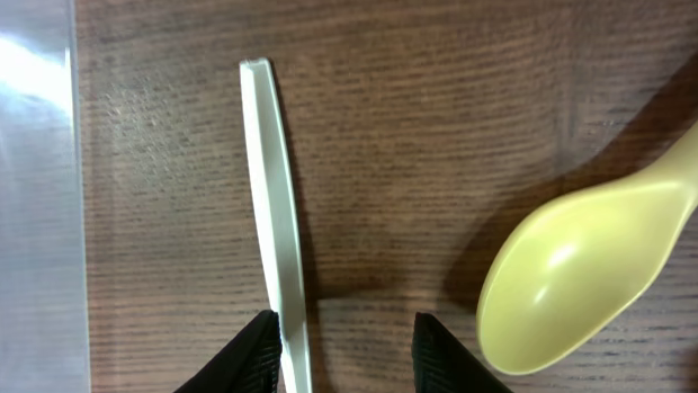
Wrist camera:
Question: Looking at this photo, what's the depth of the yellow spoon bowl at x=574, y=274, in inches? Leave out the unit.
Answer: 3.6

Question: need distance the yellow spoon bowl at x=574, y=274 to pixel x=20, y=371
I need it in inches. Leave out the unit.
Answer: 7.0

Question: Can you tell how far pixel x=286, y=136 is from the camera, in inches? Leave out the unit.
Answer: 3.8

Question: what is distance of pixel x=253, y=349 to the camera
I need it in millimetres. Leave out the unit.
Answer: 71

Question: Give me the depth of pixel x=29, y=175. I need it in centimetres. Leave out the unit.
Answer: 10.8

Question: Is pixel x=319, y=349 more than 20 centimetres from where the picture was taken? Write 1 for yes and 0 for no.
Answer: 0

